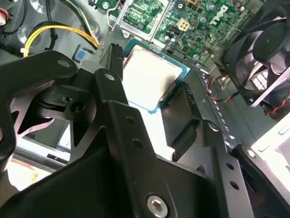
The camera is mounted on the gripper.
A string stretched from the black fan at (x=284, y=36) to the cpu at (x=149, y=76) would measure 13 centimeters.
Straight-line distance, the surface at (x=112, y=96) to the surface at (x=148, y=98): 7 centimeters.
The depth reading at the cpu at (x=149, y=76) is 16 centimeters.
